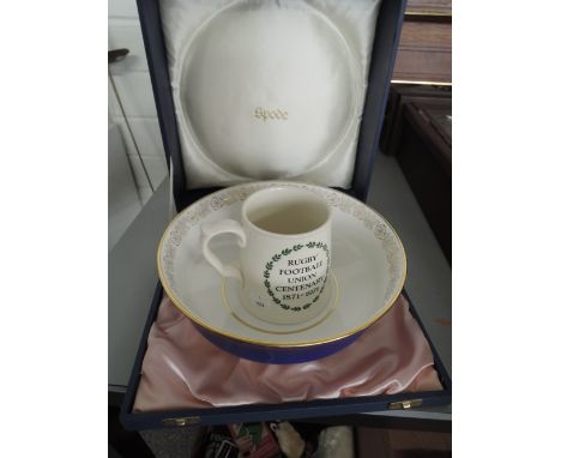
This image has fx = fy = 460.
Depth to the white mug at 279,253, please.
~425 millimetres
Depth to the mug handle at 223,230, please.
~437 millimetres
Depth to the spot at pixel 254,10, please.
~510 millimetres
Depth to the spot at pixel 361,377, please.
~453 millimetres
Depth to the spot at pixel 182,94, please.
~566 millimetres
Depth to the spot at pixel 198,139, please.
~600 millimetres
